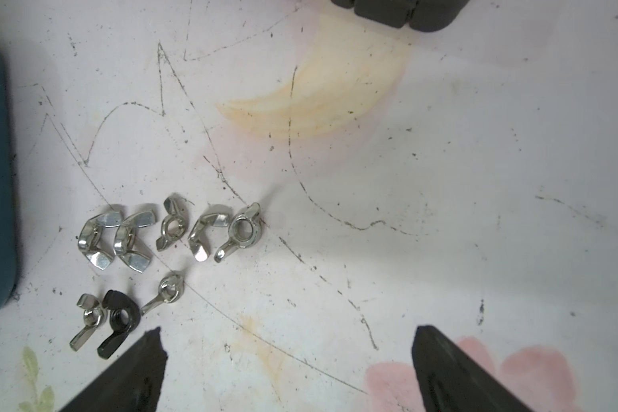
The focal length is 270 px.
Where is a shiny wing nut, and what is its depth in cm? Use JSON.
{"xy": [106, 220], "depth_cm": 18.4}
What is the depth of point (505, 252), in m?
0.14
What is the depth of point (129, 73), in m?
0.20
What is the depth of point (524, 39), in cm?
14.5
